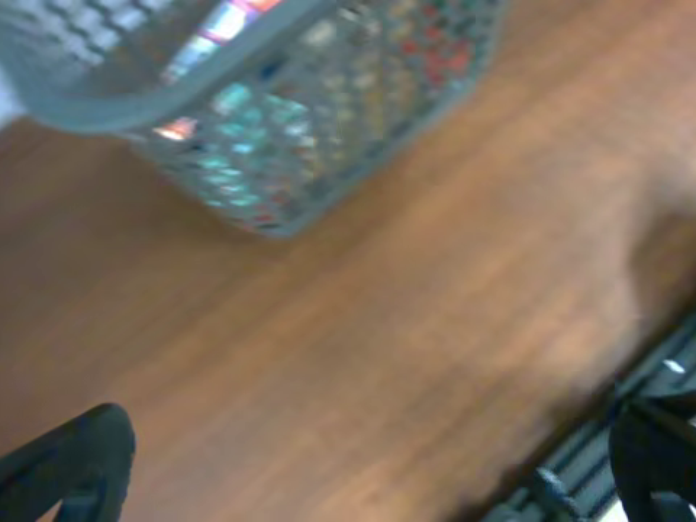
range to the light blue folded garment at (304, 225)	no light blue folded garment in this image
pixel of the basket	(109, 108)
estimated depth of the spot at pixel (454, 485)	405 mm
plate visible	no
